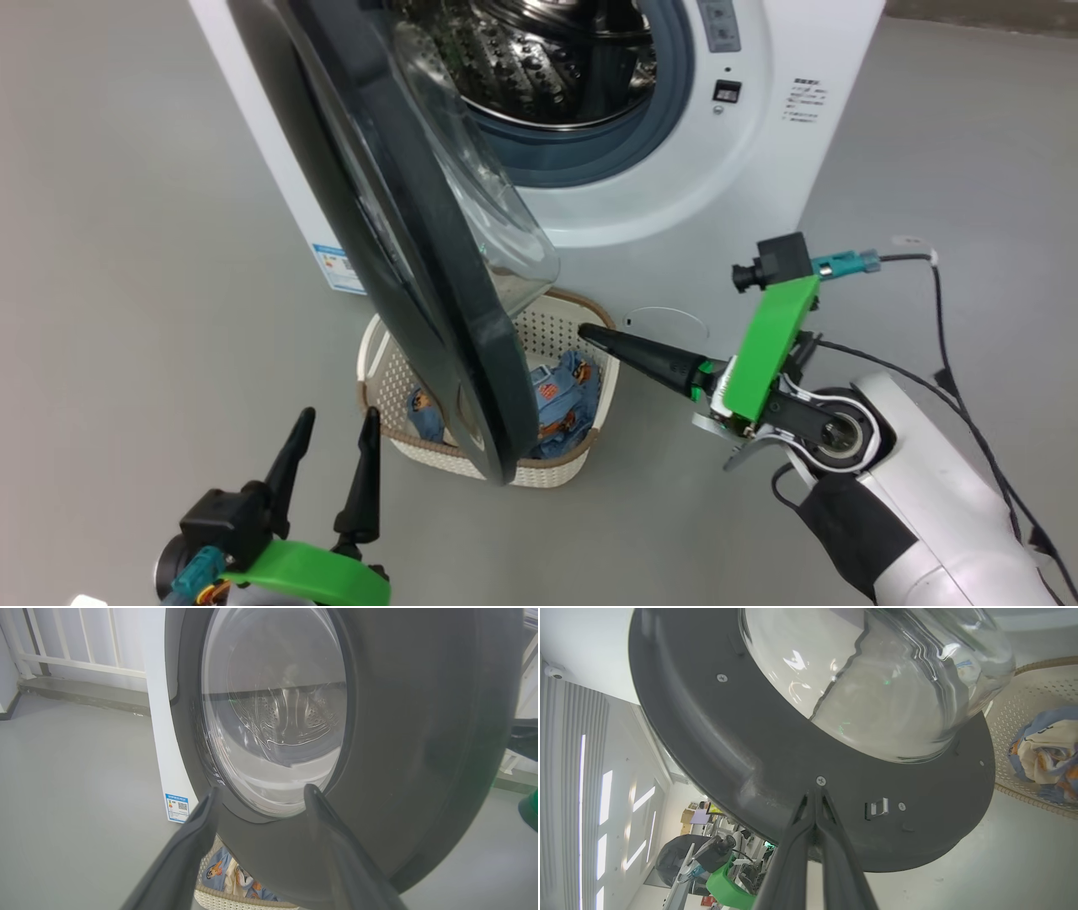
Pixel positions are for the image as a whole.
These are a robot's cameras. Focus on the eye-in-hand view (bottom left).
Out of the white railing located at (84, 664) and point (48, 748), the one further from the camera is the white railing located at (84, 664).
Out of point (146, 742) and point (487, 850), the one further from the camera is point (146, 742).
Out of point (156, 652) and point (66, 677), the one further from the camera is point (66, 677).
